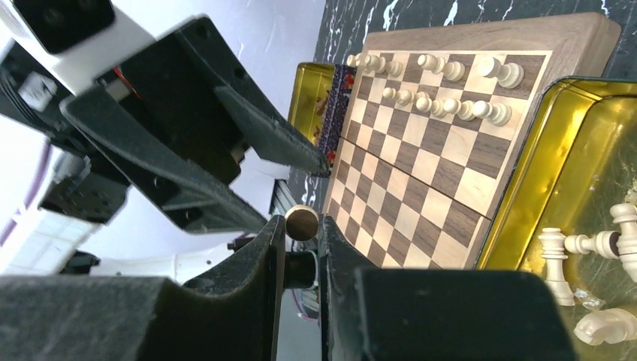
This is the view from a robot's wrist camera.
> What depth would a depth sensor at the camera report for the spot at pixel [512, 209]? Reply in plain English.
20.9cm or so.
> which is deeper the spot at pixel [295, 213] or the spot at pixel [417, 201]
Reply in plain English.
That would be the spot at pixel [417, 201].
> Find the distance between the spot at pixel [390, 114] and the camera. Reply in plain English.
36.9cm from the camera.
> Distance, the spot at pixel [390, 114] to the spot at pixel [25, 28]? Reply in plain English.
Looks like 30.8cm.
> How long would a straight line from the spot at pixel [306, 74] to the spot at pixel [427, 45] be? Reply in plain English.
Best guess: 30.2cm.
> Let me know the depth of the spot at pixel [427, 45]. Reply in plain English.
It's roughly 32.3cm from the lens.
